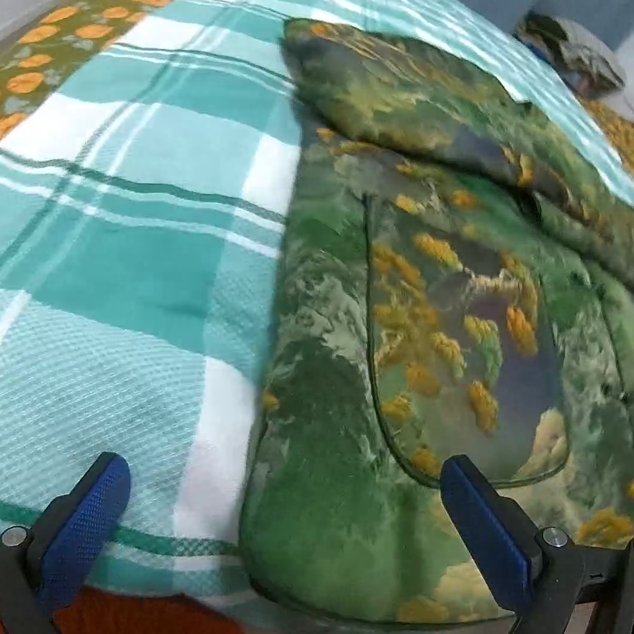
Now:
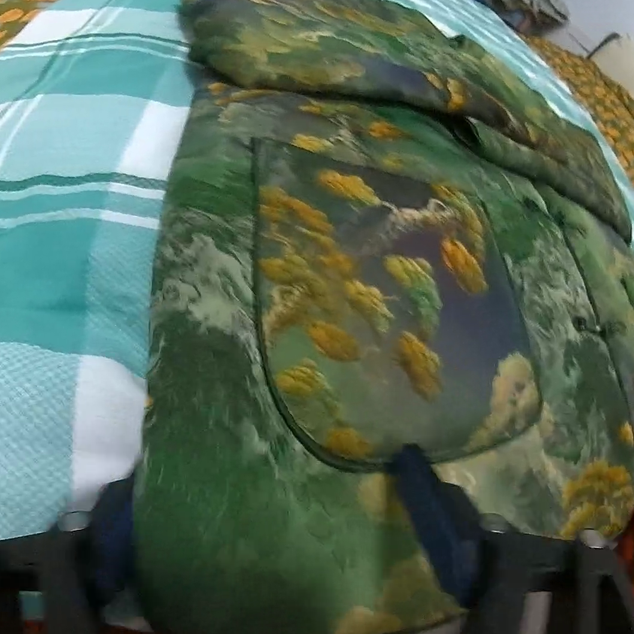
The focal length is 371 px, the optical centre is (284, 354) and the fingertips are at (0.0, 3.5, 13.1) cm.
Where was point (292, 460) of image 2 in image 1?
[387, 470]
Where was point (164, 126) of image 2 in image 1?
[279, 162]
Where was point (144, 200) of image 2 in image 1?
[264, 229]
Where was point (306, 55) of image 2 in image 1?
[405, 117]
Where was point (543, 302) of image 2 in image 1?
[579, 368]
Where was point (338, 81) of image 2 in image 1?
[429, 145]
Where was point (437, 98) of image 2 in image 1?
[510, 172]
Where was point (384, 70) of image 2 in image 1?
[468, 141]
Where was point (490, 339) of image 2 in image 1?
[536, 394]
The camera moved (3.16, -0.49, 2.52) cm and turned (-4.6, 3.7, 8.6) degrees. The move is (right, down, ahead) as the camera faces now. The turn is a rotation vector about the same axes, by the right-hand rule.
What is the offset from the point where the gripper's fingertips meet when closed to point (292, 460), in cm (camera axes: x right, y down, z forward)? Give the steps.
In image 1: (387, 470)
Lens distortion: too large to triangulate
Depth: about 10.5 cm
Right of the camera = (x - centre x) * depth / focal length = (292 - 284) * 10.5 / 371 = 0.2 cm
Down from the camera = (y - centre y) * depth / focal length = (460 - 354) * 10.5 / 371 = 3.0 cm
From the fingertips = (right, down, depth) - fingertips = (0.2, 3.0, 10.5) - (0.0, 3.5, 13.1) = (0.2, -0.5, -2.6) cm
Between the fingers? maybe
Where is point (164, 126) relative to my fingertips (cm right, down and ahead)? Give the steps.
In image 1: (279, 162)
Lens distortion: too large to triangulate
Depth: about 16.9 cm
Right of the camera: about -6.6 cm
Down from the camera: about -12.6 cm
From the fingertips = (right, down, depth) - fingertips = (-6.6, -12.6, 16.9) - (0.0, 3.5, 13.1) = (-6.6, -16.1, 3.8) cm
Between the fingers? no
